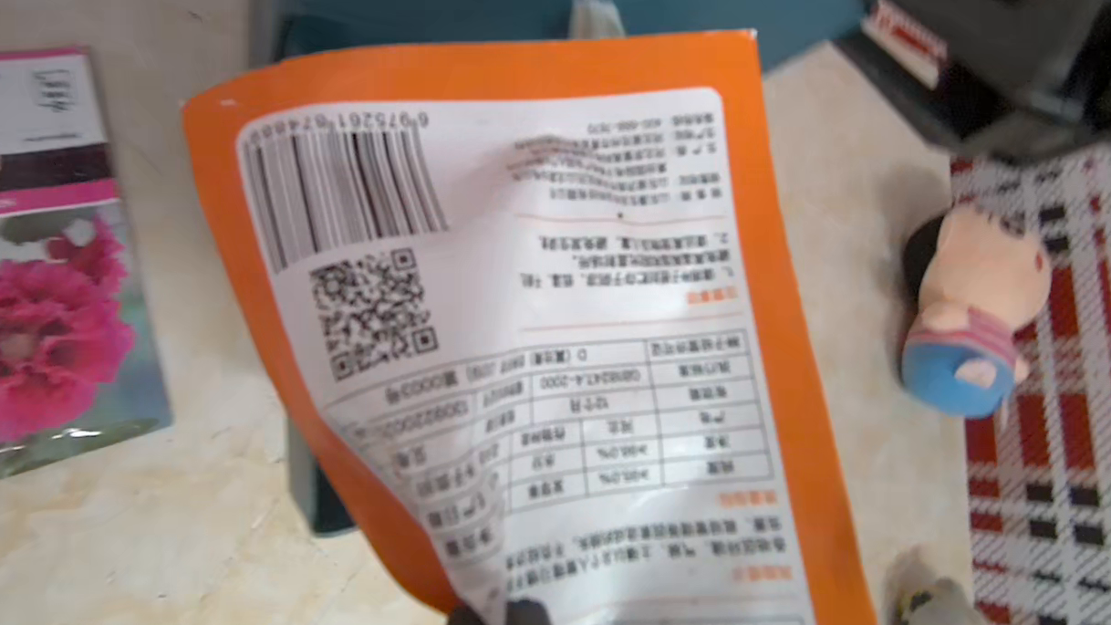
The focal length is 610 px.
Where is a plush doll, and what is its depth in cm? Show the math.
Pixel: (972, 262)
Edge pixels: (942, 410), (990, 215)
Size in pixels = sqrt((990 - 942)^2 + (410 - 215)^2) = 201 px
Real size ≈ 15.8 cm
Depth = focal length * real size / size in pixels = 610 * 15.8 / 201 = 48.0 cm
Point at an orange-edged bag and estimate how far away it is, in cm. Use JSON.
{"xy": [498, 220], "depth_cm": 10.8}
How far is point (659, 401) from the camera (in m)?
0.111
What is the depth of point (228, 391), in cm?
30.4
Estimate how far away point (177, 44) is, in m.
0.317
